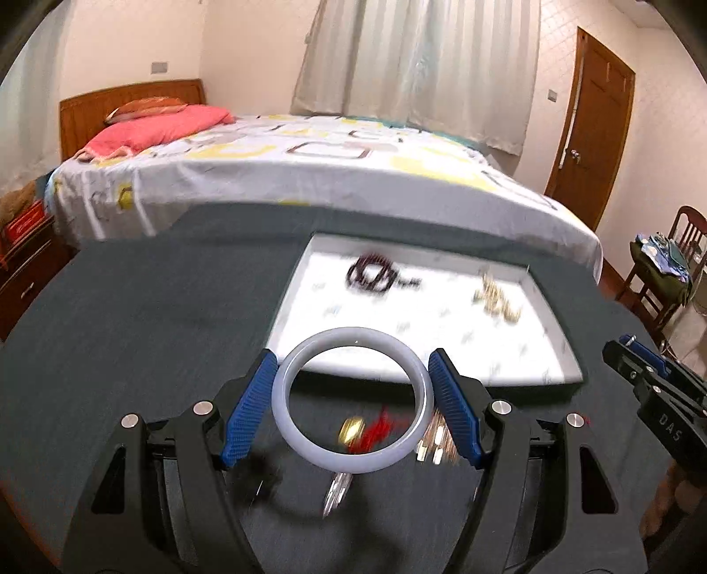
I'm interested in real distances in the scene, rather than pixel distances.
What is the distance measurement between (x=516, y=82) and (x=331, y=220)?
190.0cm

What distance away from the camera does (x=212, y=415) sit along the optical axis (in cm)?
6.4

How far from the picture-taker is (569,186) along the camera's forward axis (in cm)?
164.5

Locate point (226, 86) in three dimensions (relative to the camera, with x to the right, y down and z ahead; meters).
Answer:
(-0.981, -1.529, 1.514)

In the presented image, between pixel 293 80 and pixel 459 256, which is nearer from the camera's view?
pixel 459 256

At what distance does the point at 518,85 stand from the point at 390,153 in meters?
1.552

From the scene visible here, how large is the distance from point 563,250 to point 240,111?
7.140 feet

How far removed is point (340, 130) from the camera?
3.643 ft

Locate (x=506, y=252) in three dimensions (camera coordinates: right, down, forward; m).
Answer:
(0.304, -0.064, 0.481)

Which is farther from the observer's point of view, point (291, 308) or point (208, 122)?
point (208, 122)

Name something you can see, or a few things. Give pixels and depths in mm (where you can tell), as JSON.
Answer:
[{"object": "dark bead bracelet", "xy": [370, 274]}, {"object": "gold brooch", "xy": [435, 444], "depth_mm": 180}, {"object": "green jewelry tray", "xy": [552, 380]}, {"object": "white bangle", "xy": [283, 398]}, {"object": "bed", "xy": [309, 168], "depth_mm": 536}, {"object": "chair", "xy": [669, 288]}]

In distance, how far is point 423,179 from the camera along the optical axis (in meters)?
0.522

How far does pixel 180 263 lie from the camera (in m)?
0.321

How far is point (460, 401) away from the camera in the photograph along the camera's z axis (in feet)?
0.242

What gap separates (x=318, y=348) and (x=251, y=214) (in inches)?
16.98

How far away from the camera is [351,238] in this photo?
1.180 ft

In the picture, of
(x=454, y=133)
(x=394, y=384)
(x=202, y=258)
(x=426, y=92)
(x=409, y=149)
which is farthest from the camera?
(x=454, y=133)

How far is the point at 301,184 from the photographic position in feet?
1.786
